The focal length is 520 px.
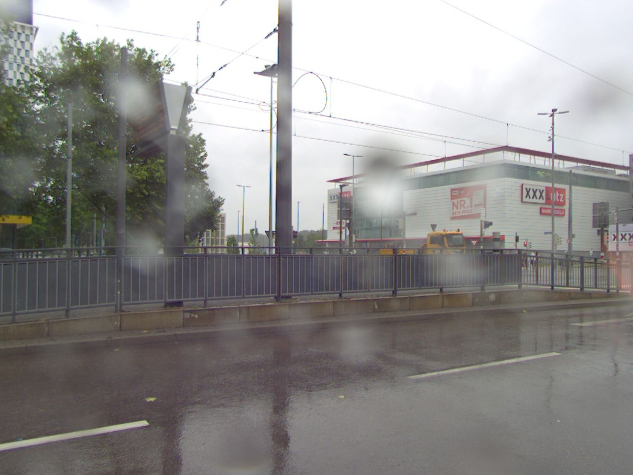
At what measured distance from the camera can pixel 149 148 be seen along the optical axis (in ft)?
29.7

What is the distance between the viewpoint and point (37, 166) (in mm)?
33996

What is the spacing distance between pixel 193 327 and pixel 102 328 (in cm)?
136

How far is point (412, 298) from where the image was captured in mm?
11058

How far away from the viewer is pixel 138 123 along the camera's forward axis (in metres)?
9.13

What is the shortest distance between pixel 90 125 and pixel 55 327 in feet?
102

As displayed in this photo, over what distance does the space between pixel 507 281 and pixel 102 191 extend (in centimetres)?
3398

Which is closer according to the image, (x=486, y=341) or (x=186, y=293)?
(x=186, y=293)

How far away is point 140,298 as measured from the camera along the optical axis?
7718 mm

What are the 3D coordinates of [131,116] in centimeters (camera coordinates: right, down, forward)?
(-346, -217, 939)

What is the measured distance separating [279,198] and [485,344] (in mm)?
6316

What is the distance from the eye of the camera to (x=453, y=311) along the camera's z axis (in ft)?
36.4

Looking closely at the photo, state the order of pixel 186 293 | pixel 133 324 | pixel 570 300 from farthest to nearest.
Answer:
1. pixel 570 300
2. pixel 186 293
3. pixel 133 324

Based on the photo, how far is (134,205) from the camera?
34.5m

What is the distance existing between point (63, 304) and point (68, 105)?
9.20ft

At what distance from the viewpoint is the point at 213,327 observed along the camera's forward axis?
307 inches

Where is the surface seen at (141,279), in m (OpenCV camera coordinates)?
(-2.71, 0.62, 7.75)

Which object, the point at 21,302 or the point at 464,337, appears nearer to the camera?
the point at 21,302

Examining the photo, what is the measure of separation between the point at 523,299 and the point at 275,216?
273 inches

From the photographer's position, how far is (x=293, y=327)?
869 centimetres

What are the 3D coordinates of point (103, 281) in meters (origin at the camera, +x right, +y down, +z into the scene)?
(-3.16, 0.63, 7.39)

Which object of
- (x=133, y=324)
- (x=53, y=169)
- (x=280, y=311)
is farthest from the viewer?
(x=53, y=169)

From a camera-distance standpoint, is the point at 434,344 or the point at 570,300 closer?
the point at 434,344
